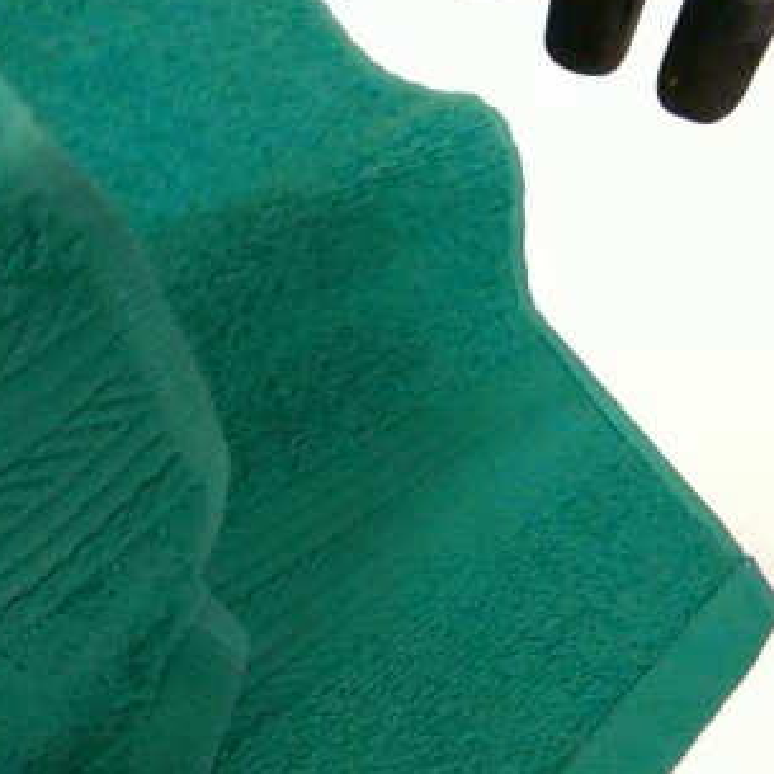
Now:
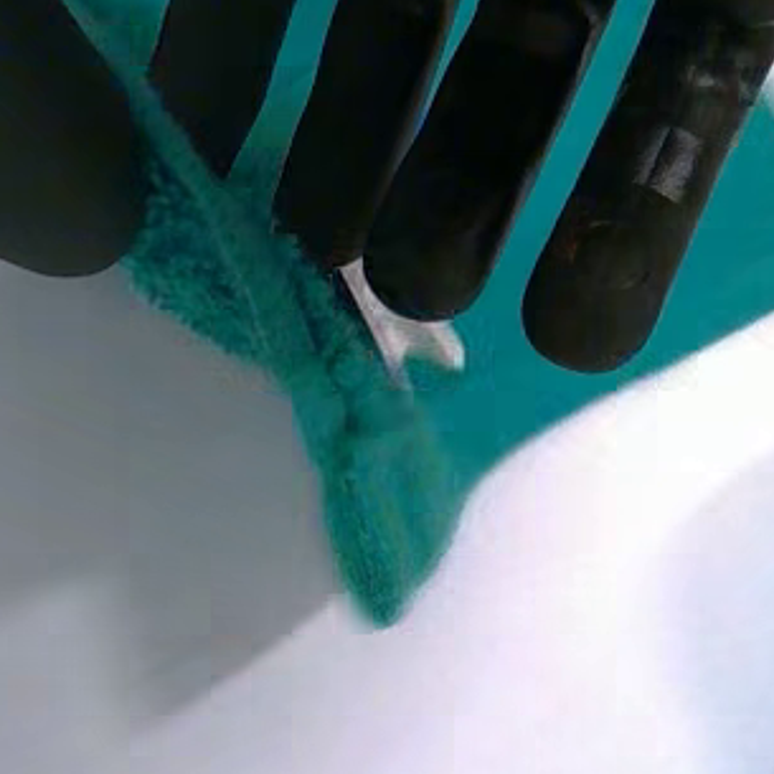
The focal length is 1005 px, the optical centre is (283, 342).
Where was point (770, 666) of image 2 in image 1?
out of view
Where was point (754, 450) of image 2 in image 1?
[767, 359]
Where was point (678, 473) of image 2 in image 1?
[694, 386]
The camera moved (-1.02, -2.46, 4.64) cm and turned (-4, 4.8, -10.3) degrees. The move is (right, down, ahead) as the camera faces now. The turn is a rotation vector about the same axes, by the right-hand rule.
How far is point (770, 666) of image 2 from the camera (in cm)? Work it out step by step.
Match in image 1: out of view, so can't triangulate
Depth by eye ≈ 26.8 cm
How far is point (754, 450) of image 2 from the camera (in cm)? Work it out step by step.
Match in image 1: (767, 359)
Lens distortion: small
Corrected for the turn = (767, 359) rotated by (4, -4.8, 10.3) degrees = (663, 366)
Shift in x = 663 − 754 = -91 px
Pixels from centre = 663 − 283 = 380 px
Depth = (focal length × move right − pixels from centre × move ahead) ÷ shift = (1005 × (-1.02) − 380 × 4.64) ÷ (-91) = (-1025.1 − 1763.2) ÷ (-91) = -2788.3 ÷ (-91) = 30.6 cm
